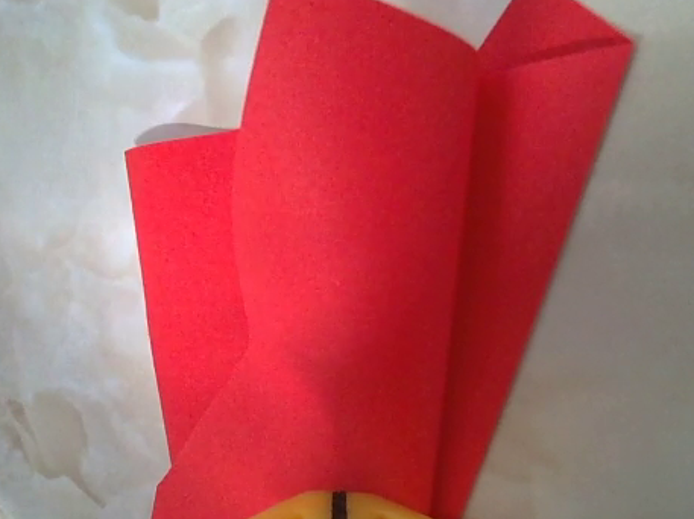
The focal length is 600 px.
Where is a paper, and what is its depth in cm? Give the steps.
Location: (350, 251)
Opposite edges: (374, 1), (397, 501)
Apparent span = √((397 - 374)² + (501 - 1)²) = 501 px
Actual span ≈ 6.6 cm
Distance = focal length × actual span / apparent span = 600 × 6.6 / 501 = 7.9 cm
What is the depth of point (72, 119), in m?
0.120
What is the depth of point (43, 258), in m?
0.138
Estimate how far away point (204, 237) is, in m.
0.099
